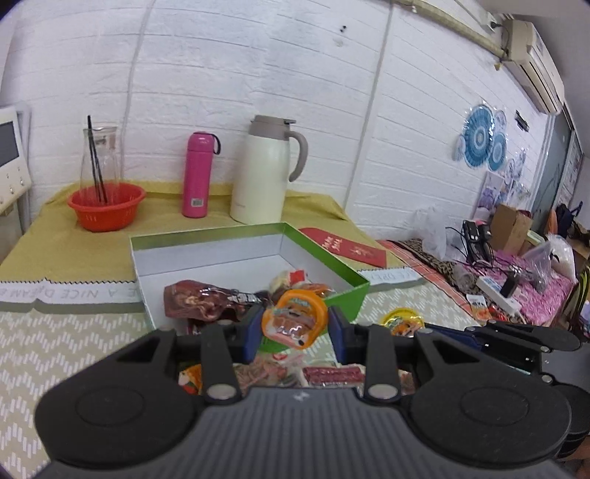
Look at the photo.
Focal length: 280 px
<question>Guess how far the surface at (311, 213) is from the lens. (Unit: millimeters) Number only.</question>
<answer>801</answer>
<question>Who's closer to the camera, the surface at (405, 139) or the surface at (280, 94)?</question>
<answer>surface at (280, 94)</answer>
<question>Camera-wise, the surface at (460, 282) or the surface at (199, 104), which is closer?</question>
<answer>surface at (199, 104)</answer>
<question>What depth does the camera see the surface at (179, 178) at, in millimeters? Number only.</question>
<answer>631</answer>
